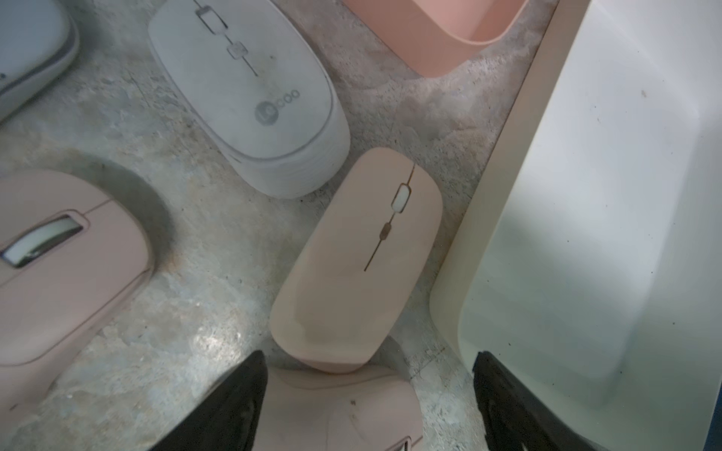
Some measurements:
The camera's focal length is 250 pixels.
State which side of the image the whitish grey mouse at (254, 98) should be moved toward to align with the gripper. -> right
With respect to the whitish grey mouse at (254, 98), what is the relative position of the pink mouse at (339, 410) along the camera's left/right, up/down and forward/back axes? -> right by 0.033 meters; down by 0.123 meters; forward by 0.011 meters
